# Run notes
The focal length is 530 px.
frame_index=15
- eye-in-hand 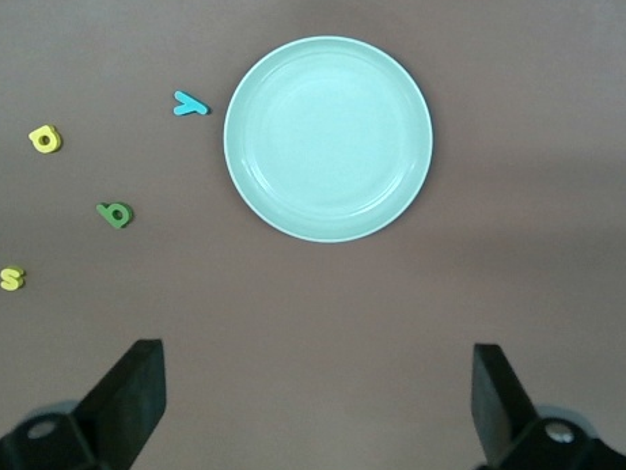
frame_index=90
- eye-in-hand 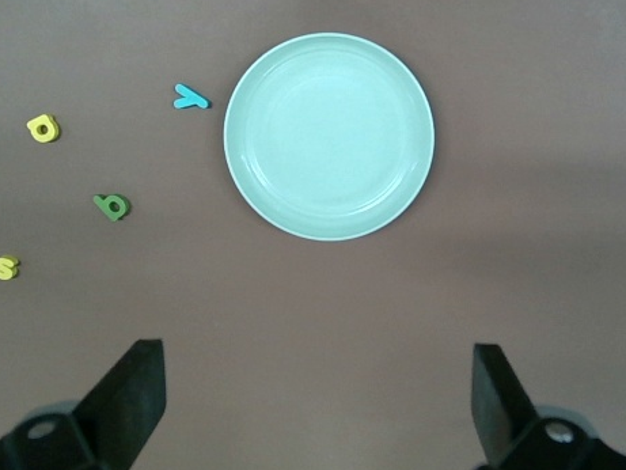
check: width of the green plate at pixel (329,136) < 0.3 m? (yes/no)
Yes
